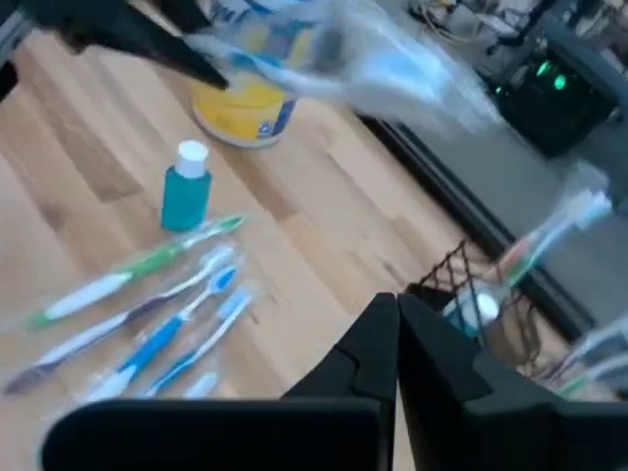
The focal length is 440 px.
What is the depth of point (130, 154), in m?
0.421
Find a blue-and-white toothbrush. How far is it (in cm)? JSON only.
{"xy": [234, 307], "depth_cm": 36.4}
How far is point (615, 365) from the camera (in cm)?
30.1
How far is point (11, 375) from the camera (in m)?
0.282
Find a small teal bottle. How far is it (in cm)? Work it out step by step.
Pixel: (188, 176)
Opposite edges: (166, 183), (210, 188)
Span in pixels = √((210 − 166)² + (188 − 183)²) = 44 px
Actual span ≈ 3.4 cm
Depth = focal length × actual span / span in pixels = 440 × 3.4 / 44 = 34.0 cm
